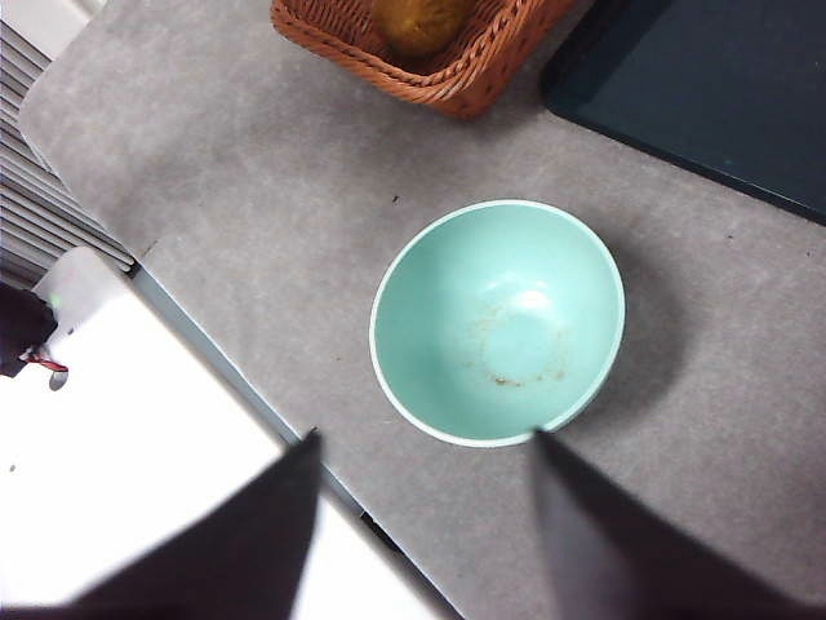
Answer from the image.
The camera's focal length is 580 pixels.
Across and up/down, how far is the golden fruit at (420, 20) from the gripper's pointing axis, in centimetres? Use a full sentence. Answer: To line the gripper up with the golden fruit at (420, 20) in its own frame, it should move 0.2 centimetres left and 10.8 centimetres up.
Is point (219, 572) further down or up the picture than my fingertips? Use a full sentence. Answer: Point (219, 572) is further down in the picture.
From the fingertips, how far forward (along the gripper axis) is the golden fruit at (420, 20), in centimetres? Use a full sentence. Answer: The forward distance from the fingertips along the tool axis to the golden fruit at (420, 20) is 30.7 centimetres.
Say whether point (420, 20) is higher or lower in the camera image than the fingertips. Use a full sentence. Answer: Point (420, 20) is higher in the camera image.
